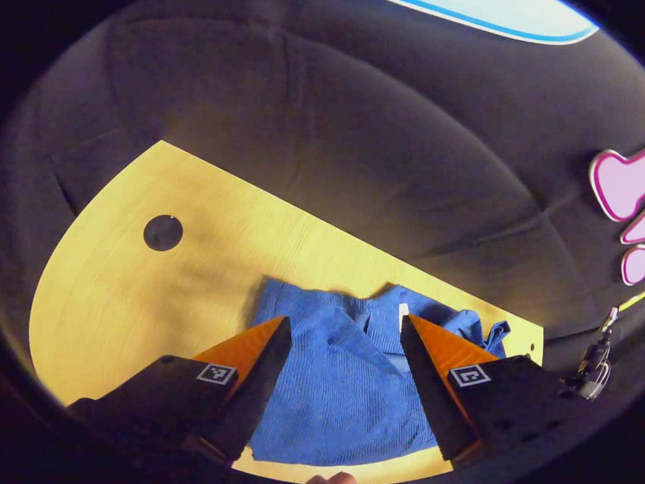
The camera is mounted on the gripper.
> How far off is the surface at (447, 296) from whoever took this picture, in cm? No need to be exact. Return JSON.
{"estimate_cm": 46}
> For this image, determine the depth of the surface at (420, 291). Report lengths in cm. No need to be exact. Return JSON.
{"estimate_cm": 45}
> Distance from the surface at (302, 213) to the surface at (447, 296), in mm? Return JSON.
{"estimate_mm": 361}
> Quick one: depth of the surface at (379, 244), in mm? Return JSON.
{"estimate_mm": 420}
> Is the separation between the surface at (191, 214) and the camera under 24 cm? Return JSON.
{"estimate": false}
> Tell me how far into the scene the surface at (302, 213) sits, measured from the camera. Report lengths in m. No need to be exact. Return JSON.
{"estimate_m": 0.43}
